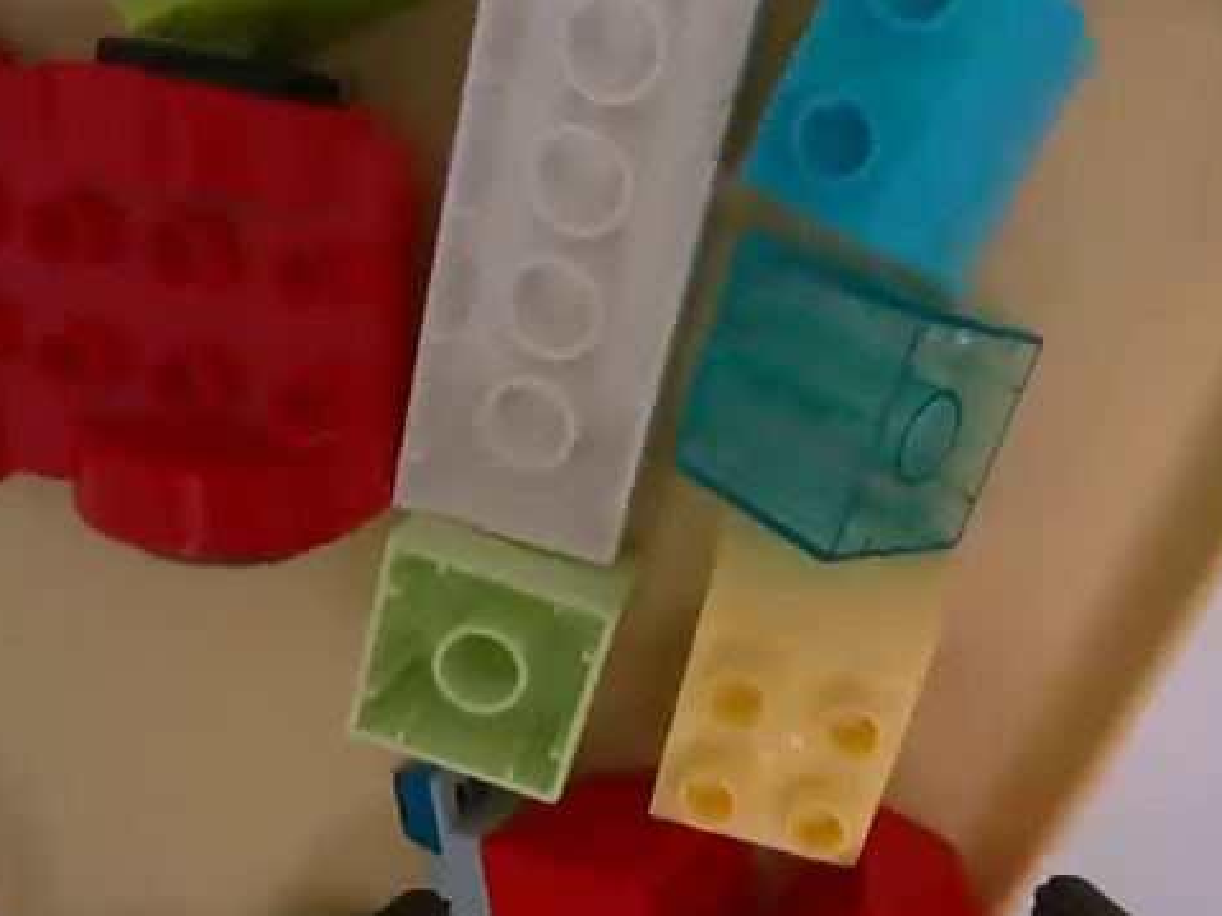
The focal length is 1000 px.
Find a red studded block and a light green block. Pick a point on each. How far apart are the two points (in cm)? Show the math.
Red studded block: at (207, 289), depth ≈ 12.4 cm
Light green block: at (485, 659), depth ≈ 14.0 cm
Offset across the image ≈ 5.7 cm
Depth offset = 14.0 − 12.4 = 1.6 cm
Total distance = √(offset across the image² + depth offset²) = √(5.7² + 1.6²) = 5.9 cm
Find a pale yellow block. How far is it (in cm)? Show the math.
Pixel: (804, 697)
Opposite edges: (690, 660), (910, 715)
Apparent span = √((910 − 690)² + (715 − 660)²) = 227 px
Real span ≈ 3.2 cm
Depth = focal length × real span ÷ apparent span = 1000 × 3.2 ÷ 227 = 14.1 cm
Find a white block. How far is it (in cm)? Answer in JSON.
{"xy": [570, 238], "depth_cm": 12.5}
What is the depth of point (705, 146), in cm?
11.9
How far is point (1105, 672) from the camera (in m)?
0.154
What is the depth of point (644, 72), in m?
0.117
